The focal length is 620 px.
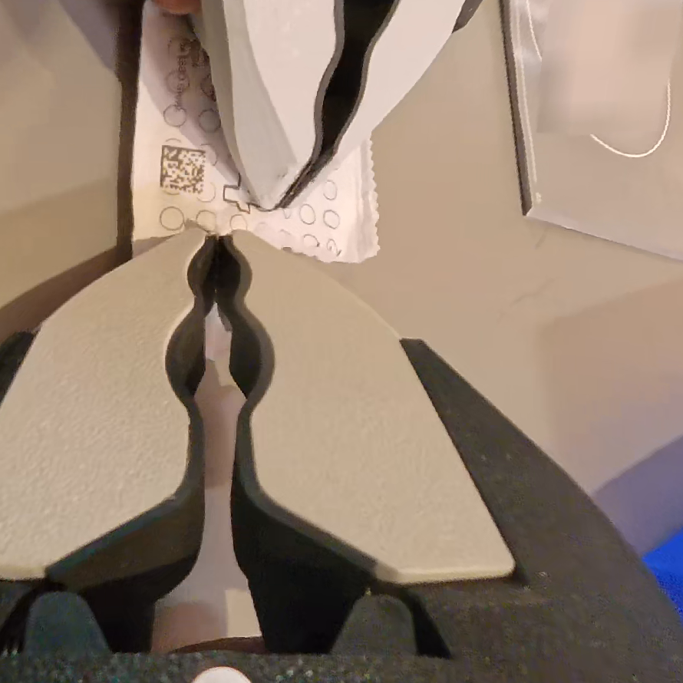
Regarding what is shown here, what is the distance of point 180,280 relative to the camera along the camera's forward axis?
103 mm

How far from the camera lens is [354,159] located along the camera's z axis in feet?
0.58

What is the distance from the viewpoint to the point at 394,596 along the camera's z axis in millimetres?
68

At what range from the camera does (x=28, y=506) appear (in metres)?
0.07

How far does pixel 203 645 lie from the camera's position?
0.463 feet

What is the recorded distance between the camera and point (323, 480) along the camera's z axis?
76mm
